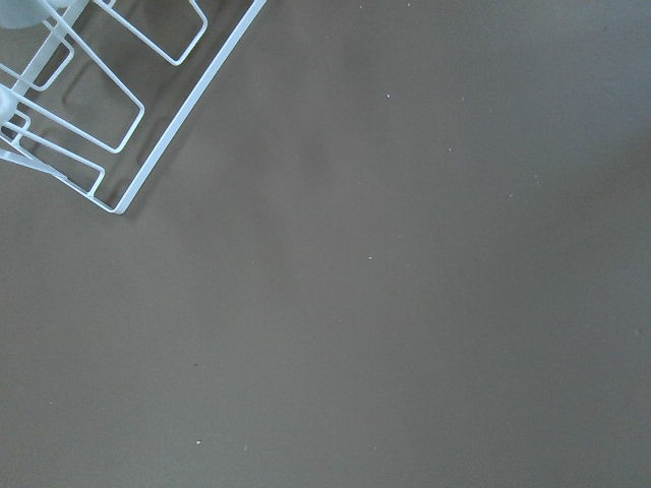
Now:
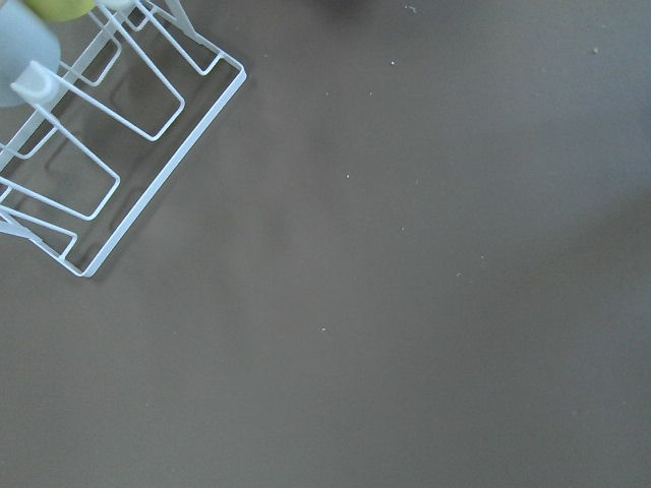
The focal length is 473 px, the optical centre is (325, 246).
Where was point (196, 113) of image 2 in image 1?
[220, 34]
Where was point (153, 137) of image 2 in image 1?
[176, 61]
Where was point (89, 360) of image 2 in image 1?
[127, 299]
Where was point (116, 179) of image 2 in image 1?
[140, 108]
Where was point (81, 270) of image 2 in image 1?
[112, 207]
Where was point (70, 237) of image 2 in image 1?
[98, 171]
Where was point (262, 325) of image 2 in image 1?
[304, 257]
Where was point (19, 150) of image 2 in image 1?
[35, 82]
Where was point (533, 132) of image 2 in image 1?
[587, 39]
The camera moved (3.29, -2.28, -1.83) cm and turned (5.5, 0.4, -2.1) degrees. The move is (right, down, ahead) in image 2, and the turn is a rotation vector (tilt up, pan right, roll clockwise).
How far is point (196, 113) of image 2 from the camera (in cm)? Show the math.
In image 1: (220, 34)
Lens distortion: small
With the camera's turn undone = (220, 34) rotated by (-5.5, -0.4, 2.1) degrees = (227, 83)
Parallax in x = 227 - 196 = 31 px
Pixels from centre = 227 - 325 = -98 px
Depth = (focal length * move right - pixels from centre * move ahead) / parallax = (473 * 3.29 - (-98) * (-1.83)) / 31 = (1556.17 - 179.34) / 31 = 1376.83 / 31 = 44.4 cm
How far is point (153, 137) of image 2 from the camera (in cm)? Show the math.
In image 1: (176, 61)
Lens distortion: small
With the camera's turn undone = (176, 61) rotated by (-5.5, -0.4, 2.1) degrees = (183, 106)
Parallax in y = 106 - 137 = -31 px
Pixels from centre = 106 - 246 = -140 px
Depth = (focal length * move down - pixels from centre * move ahead) / parallax = (473 * (-2.28) - (-140) * (-1.83)) / (-31) = (-1078.44 - 256.2) / (-31) = -1334.64 / (-31) = 43.1 cm
